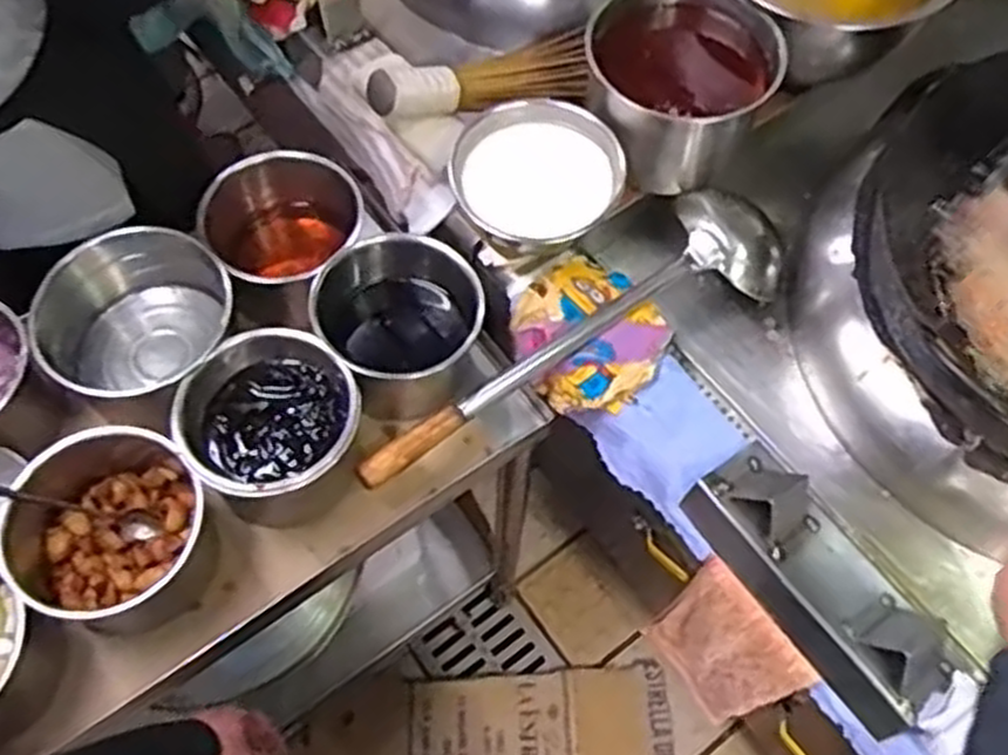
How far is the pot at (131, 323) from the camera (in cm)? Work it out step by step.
Edges: (27, 314), (231, 314)
Real span across the view ≈ 19.6 cm
Apparent span = 231 - 27 = 204 px
Focal length ≈ 870 px
Depth = focal length · real span / apparent span = 870 · 19.6 / 204 = 83.6 cm
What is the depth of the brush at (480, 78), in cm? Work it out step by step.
Edges: (366, 98), (588, 64)
Real span across the view ≈ 24.7 cm
Apparent span = √((588 - 366)² + (98 - 64)²) = 225 px
Depth = focal length · real span / apparent span = 870 · 24.7 / 225 = 95.5 cm
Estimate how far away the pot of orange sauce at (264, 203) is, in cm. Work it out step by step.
Edges: (197, 216), (363, 216)
Real span across the view ≈ 17.1 cm
Apparent span = 363 - 197 = 166 px
Depth = focal length · real span / apparent span = 870 · 17.1 / 166 = 89.6 cm
